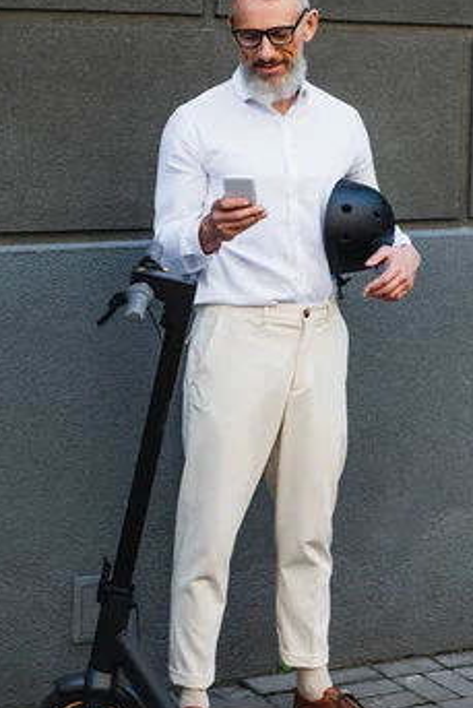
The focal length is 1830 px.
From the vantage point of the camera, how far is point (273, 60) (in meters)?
4.93

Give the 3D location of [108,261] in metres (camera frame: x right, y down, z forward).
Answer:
(-0.39, -0.28, 5.57)

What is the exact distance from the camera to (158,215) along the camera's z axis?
5060mm

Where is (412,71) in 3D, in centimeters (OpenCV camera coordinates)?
(59, -94, 607)

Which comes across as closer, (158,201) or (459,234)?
(158,201)

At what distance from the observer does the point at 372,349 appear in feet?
19.9

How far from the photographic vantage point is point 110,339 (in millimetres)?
5606

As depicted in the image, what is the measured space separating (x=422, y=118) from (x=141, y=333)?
49.5 inches

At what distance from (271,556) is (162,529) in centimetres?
42

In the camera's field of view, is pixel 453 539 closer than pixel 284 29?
No

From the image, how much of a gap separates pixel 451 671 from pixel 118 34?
241cm

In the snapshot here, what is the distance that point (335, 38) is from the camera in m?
5.91

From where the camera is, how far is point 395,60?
6.03m

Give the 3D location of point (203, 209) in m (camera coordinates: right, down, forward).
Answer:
(-0.09, -0.40, 5.07)

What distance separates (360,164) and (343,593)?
5.29 feet

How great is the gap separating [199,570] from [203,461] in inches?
12.3

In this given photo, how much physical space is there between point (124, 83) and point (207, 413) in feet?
3.66

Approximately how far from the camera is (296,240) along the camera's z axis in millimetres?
5063

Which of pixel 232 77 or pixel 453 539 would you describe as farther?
pixel 453 539

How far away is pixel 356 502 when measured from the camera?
20.1 feet

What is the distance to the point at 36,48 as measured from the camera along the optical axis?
537cm
